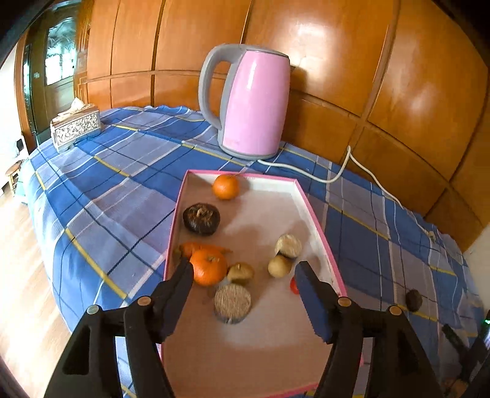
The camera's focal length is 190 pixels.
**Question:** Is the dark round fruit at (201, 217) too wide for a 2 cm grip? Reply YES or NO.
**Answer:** YES

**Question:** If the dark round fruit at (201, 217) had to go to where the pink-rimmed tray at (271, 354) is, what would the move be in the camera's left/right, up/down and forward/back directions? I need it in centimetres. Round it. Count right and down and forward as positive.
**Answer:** +8, +13, -8

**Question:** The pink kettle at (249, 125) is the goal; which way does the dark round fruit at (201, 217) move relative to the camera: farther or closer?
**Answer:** farther

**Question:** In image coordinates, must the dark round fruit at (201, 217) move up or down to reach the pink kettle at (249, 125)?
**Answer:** up

